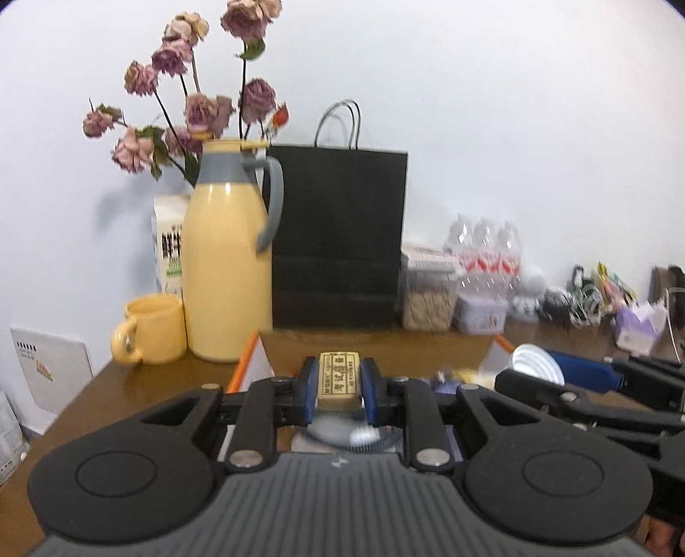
**Question:** Who is nearer to the camera, the spot at (251, 460) or the spot at (211, 235)?
**Answer:** Looks like the spot at (251, 460).

**Question:** Tell me the distance from the viewpoint to the spot at (386, 414). I need it in m.
**Answer:** Estimated at 0.095 meters.

**Question:** Give the depth of the spot at (214, 194) relative to the camera. I need it in m.
**Answer:** It's roughly 0.396 meters from the lens.

**Question:** Seen from the camera, which is farther off, the spot at (540, 384) or the spot at (386, 341)?
**Answer:** The spot at (386, 341), I'd say.

